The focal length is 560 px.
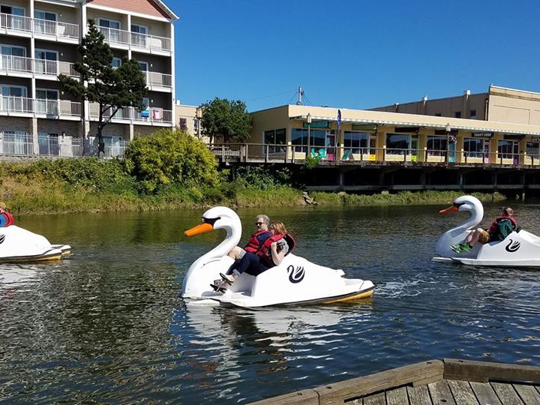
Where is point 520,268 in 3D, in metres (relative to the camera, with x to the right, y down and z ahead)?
(6.03, 1.60, 13.75)

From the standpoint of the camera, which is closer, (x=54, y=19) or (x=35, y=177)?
(x=35, y=177)

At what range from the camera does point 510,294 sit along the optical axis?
11.2 m

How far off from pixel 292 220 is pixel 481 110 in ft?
142

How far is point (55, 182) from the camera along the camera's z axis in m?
31.0

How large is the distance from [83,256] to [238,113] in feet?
108

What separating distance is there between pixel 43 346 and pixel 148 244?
9706 millimetres

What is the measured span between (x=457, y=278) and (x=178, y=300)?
6.31 meters

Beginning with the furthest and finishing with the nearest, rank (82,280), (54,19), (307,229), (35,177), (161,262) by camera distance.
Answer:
(54,19) > (35,177) > (307,229) > (161,262) > (82,280)

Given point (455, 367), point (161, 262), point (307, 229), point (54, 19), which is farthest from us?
point (54, 19)

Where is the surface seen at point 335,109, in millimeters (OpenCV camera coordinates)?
(5161, -7310, 44253)

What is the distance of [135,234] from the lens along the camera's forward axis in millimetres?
20061

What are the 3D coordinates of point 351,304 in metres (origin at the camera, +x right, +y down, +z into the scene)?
(1.45, 1.84, 10.07)

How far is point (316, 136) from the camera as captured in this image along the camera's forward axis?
147 feet

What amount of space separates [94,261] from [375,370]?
374 inches

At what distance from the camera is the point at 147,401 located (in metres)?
6.00

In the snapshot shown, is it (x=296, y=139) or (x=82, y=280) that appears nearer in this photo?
(x=82, y=280)

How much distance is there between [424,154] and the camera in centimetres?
4927

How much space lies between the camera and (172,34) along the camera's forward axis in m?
43.7

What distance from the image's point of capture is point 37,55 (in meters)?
39.2

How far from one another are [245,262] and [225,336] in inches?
68.2

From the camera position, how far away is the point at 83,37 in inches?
1523

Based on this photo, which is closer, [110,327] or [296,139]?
[110,327]
